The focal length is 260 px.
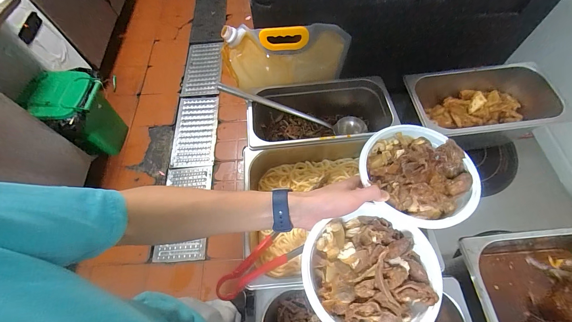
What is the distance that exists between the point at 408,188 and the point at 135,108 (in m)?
2.311

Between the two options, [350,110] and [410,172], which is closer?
[410,172]

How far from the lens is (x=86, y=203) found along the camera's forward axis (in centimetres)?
29.4

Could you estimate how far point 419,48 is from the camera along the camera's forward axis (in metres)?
0.653

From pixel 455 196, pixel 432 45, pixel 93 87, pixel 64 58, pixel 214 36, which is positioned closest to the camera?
pixel 455 196

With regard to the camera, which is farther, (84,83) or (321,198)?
(84,83)

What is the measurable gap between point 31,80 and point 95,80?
35.7 cm

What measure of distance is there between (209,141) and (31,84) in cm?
101.8

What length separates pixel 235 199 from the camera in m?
0.355

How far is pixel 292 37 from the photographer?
21.15 inches

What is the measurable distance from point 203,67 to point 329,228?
7.656 ft

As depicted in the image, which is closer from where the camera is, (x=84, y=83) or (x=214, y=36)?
(x=84, y=83)

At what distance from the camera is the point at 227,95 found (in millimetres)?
2033

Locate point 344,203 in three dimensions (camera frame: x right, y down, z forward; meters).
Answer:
(0.076, 0.056, 0.341)

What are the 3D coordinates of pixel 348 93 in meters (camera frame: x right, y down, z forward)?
(0.158, -0.170, 0.655)

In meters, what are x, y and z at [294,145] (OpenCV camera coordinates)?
(0.017, -0.032, 0.529)

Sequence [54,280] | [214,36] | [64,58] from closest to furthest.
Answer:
[54,280] → [64,58] → [214,36]

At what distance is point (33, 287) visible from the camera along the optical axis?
0.221m

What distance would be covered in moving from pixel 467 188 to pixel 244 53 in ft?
1.649

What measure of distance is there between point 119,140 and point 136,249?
73.5 cm

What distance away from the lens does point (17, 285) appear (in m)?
0.210

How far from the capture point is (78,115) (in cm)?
138.7

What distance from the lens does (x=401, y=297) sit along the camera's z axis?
12.74 inches
